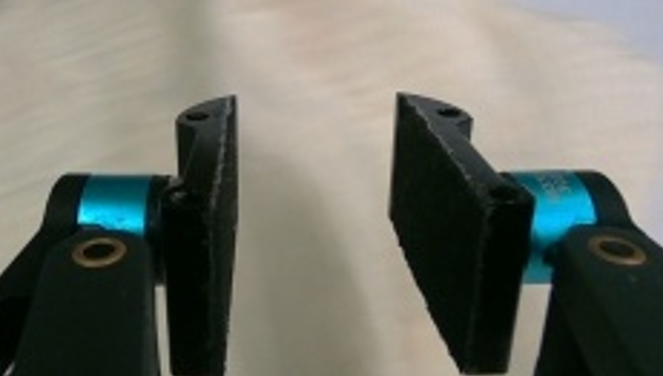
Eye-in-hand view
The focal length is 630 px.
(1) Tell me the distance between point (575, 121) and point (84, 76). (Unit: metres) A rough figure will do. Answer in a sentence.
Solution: The real-world distance between point (575, 121) and point (84, 76) is approximately 0.18 m.
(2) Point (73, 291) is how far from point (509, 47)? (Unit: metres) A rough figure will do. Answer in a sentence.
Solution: The real-world distance between point (509, 47) and point (73, 291) is approximately 0.21 m.
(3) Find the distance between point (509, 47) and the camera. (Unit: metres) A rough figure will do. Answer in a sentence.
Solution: The distance from the camera to point (509, 47) is 0.24 m.
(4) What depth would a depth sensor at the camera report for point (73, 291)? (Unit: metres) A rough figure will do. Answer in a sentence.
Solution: The depth of point (73, 291) is 0.06 m.
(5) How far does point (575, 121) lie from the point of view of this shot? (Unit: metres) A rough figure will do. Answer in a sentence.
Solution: Along the camera's viewing axis, point (575, 121) is 0.23 m out.
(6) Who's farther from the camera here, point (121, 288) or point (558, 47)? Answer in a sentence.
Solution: Depth comparison of point (121, 288) and point (558, 47): the farther is point (558, 47).
